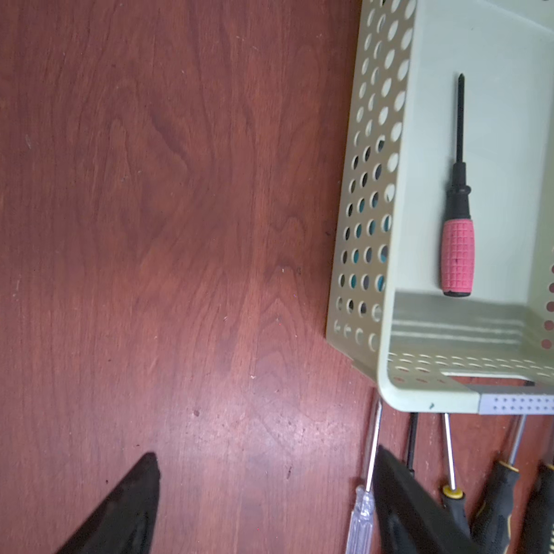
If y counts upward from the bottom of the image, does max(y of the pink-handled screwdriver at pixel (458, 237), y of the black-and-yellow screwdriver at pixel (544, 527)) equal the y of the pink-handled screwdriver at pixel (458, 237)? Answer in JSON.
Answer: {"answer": "yes"}
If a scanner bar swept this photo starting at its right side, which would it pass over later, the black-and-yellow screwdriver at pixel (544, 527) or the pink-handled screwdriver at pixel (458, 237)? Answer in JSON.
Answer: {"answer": "the pink-handled screwdriver"}
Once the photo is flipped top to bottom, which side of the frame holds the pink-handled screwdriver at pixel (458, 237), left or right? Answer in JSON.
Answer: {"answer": "right"}
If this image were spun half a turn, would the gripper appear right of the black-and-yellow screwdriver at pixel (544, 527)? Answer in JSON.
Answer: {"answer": "yes"}
